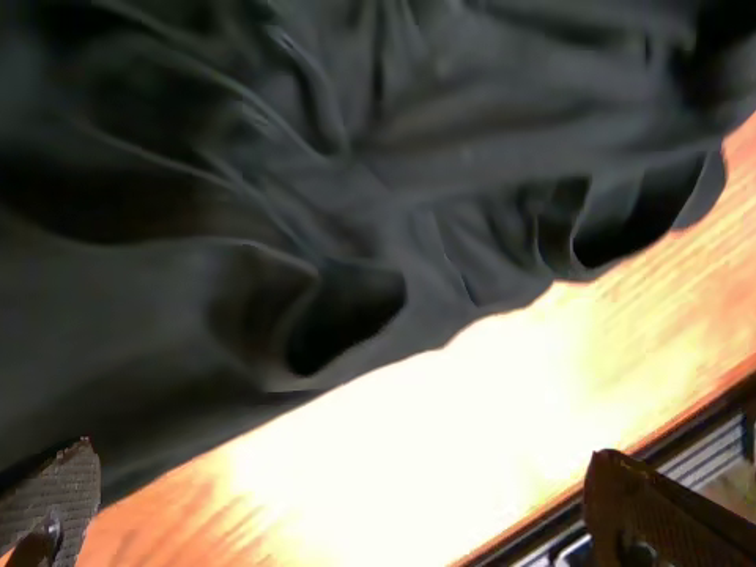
Which direction, left or right, aligns the end effector with the fabric at pixel (x=194, y=202)?
Answer:
left
How far vertically does the fabric at pixel (x=194, y=202) sit from the gripper's forward line, in the gripper's own frame?
Answer:
up by 2.0 cm
fingertips to the fabric at pixel (x=194, y=202), forward component along the tool axis only?
Answer:
10.0 cm
